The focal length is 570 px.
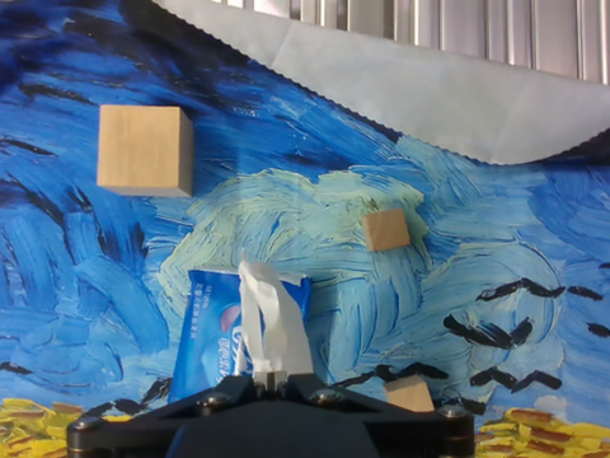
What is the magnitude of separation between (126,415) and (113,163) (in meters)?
0.19

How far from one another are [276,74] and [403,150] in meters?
0.12

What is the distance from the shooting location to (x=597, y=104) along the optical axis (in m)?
0.47

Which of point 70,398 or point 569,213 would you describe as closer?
point 70,398

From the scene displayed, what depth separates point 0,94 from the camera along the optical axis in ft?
1.48

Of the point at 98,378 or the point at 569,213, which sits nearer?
the point at 98,378

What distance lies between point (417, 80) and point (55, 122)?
0.963 ft

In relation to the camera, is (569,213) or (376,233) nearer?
(376,233)

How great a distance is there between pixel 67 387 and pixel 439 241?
0.31m

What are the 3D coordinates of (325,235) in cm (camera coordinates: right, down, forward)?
(1.7, 0.6, 46.0)

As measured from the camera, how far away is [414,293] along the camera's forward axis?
461mm

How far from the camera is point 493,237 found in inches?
18.44

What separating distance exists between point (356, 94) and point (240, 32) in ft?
0.34

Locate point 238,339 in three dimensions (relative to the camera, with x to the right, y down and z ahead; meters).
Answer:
(-0.047, 0.077, 0.400)

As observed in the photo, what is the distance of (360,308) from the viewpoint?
0.46 meters

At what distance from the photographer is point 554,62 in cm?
48.3

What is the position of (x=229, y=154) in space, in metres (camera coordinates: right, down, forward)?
(-0.061, -0.060, 0.462)

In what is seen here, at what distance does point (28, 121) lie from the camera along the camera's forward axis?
45.3cm

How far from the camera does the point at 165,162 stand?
0.40m

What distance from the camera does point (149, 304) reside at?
1.470ft

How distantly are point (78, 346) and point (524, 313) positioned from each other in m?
0.35
